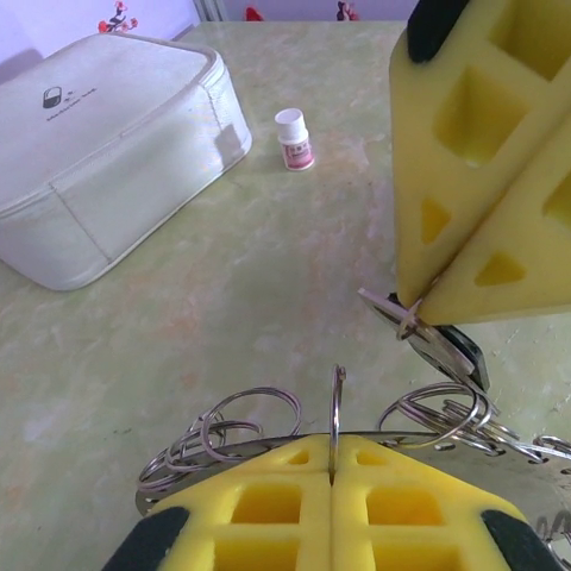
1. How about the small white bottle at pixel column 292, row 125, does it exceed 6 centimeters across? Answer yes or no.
No
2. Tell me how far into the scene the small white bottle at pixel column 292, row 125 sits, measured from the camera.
~41.0 centimeters
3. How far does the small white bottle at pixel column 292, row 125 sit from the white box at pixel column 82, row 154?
~17.1 centimeters
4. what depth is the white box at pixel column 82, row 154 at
~35.8 centimeters
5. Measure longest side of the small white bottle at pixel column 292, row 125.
~5.5 centimeters
